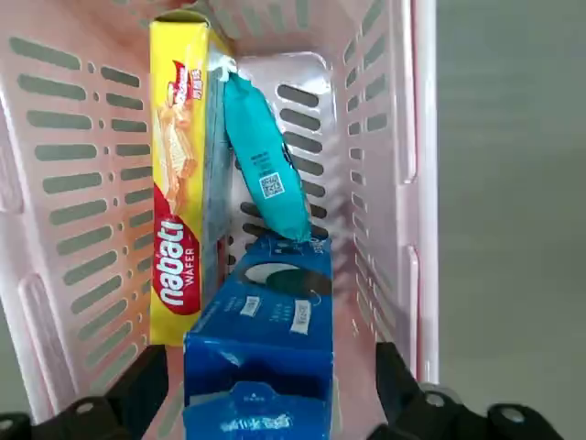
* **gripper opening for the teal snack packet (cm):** 3.4
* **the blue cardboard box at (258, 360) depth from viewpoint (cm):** 13.5
